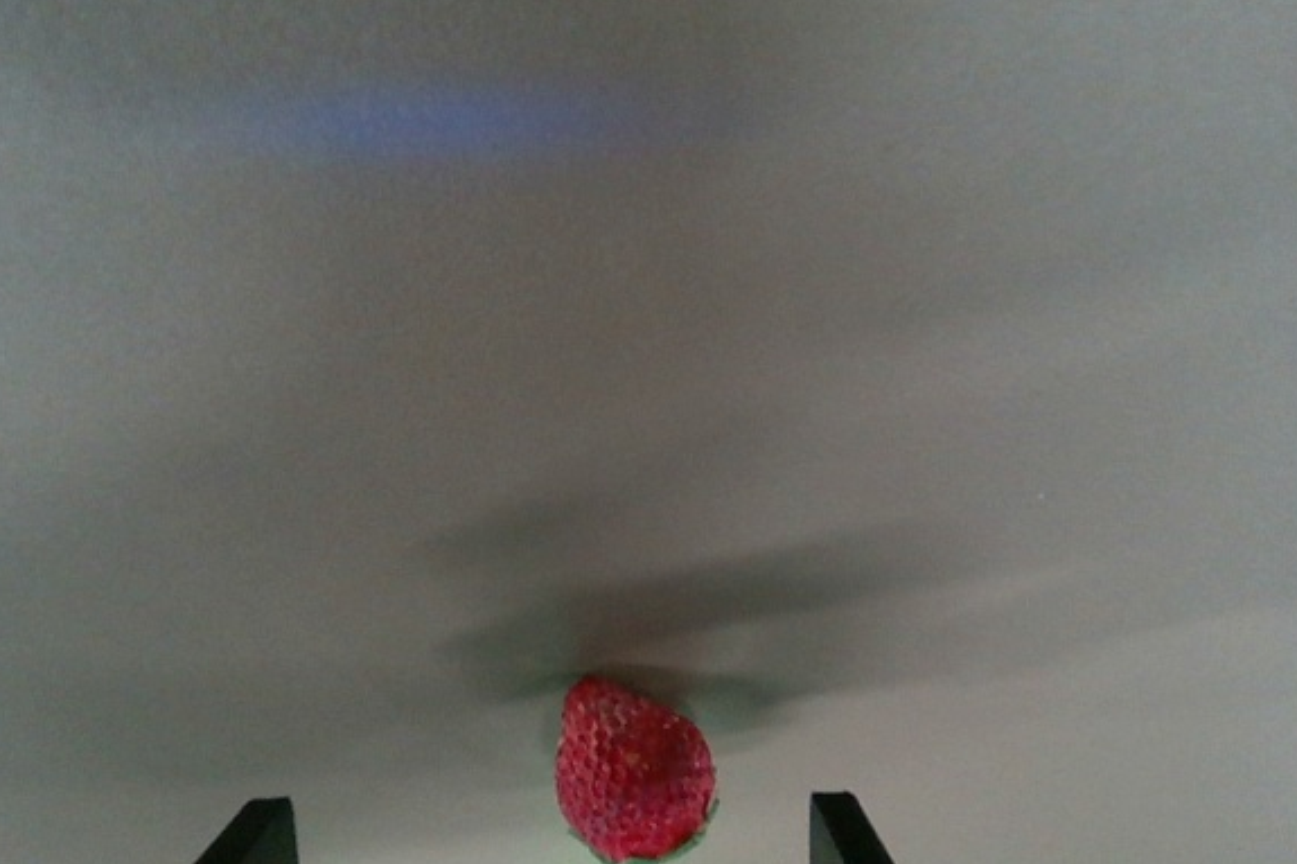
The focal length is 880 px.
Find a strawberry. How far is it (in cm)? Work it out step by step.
Location: (637, 770)
Endpoints: (623, 862), (647, 694)
Size in pixels = sqrt((647 - 623)**2 + (862 - 694)**2) = 170 px
True size ~ 3.1 cm
Distance = focal length * true size / size in pixels = 880 * 3.1 / 170 = 16.0 cm
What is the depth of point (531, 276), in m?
0.12
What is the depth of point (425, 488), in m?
0.14
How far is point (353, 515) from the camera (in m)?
0.14
